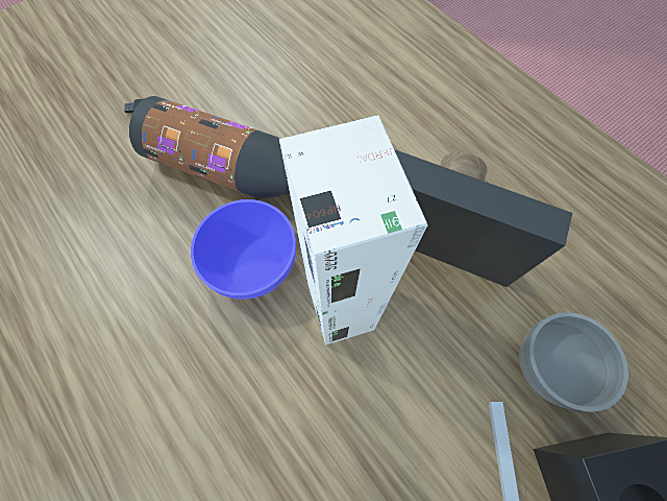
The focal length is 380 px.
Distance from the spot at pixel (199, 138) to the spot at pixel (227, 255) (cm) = 12
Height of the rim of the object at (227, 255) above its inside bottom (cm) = 4
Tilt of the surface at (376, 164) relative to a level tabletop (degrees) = 0
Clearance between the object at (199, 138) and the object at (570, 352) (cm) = 23
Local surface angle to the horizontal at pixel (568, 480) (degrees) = 90
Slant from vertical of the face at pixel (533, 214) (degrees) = 90
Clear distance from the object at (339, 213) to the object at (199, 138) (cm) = 7
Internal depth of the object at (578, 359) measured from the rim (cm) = 2
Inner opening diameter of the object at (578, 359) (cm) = 7
